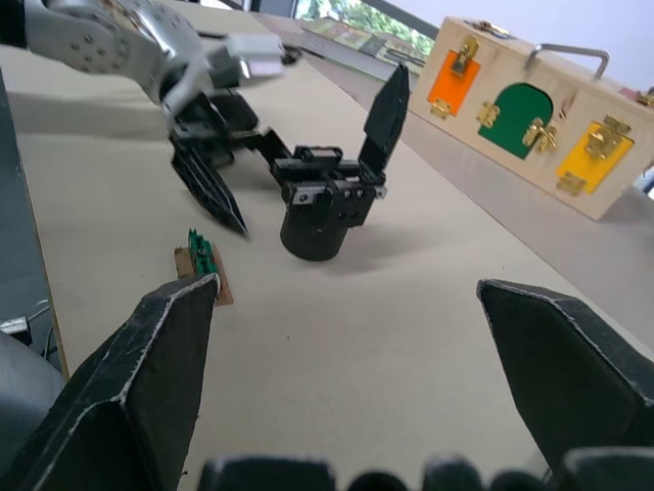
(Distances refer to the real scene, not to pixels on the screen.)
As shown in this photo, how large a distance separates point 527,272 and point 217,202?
273mm

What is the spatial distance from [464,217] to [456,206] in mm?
18

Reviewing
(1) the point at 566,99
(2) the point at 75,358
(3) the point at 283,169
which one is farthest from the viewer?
(1) the point at 566,99

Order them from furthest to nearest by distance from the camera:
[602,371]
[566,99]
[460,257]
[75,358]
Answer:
[566,99] > [460,257] > [75,358] > [602,371]

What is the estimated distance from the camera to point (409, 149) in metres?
0.49

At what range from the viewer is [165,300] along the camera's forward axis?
0.08 meters

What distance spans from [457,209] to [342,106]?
0.719ft

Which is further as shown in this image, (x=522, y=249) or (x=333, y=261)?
(x=522, y=249)

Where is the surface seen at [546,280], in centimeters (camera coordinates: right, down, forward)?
(19.2, 3.0, 35.9)

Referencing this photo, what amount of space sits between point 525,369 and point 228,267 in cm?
20.8

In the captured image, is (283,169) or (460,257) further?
(460,257)

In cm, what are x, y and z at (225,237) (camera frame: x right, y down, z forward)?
(-7.4, -0.7, 28.1)

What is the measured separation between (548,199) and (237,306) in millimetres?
424

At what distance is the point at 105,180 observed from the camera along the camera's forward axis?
0.29 meters

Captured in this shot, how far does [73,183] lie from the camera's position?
0.908 feet

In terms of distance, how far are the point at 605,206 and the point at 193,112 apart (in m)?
0.47

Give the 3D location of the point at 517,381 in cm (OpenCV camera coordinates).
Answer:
(4.1, 3.0, 8.9)

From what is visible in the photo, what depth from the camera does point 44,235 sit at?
23.7 centimetres

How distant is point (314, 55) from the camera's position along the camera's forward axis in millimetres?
667

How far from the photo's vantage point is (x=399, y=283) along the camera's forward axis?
0.981 feet

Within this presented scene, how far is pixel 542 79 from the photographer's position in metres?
0.48

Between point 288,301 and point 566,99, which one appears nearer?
point 288,301

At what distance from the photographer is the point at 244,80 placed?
0.939 feet
